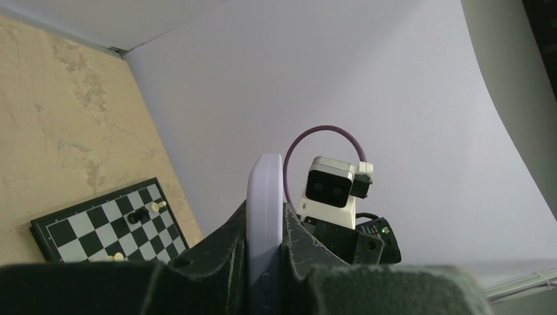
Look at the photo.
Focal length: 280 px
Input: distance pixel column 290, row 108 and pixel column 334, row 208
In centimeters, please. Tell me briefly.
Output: roughly 56.7 centimetres
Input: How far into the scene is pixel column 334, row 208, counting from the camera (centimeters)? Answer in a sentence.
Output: The camera is 28.1 centimetres from pixel column 334, row 208.
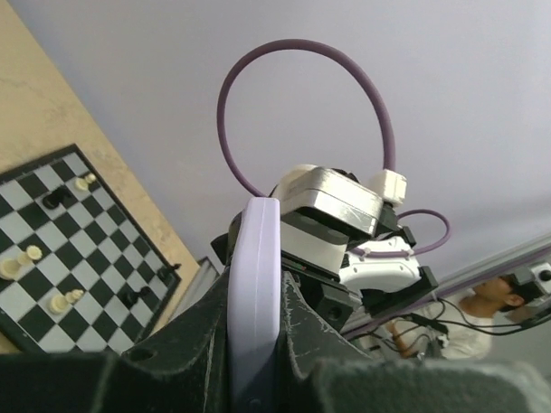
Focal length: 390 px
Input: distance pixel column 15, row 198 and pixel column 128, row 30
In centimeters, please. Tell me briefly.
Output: roughly 41.2 centimetres
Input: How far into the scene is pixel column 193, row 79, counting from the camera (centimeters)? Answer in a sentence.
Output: The camera is 77.2 centimetres from pixel column 193, row 79.
